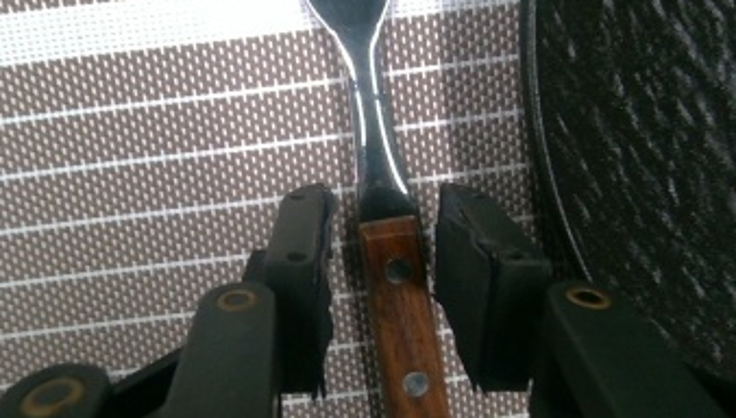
Is the woven striped placemat located at (99, 151) less than 0.071 meters out from the lens? (Y/N)

N

The black plate is how far from the camera? (in m)

Roughly 0.106 meters from the viewpoint.

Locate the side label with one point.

No side label in view, so I can't say.

distance from camera to point (458, 160)? (in m)

It's 0.115 meters away.

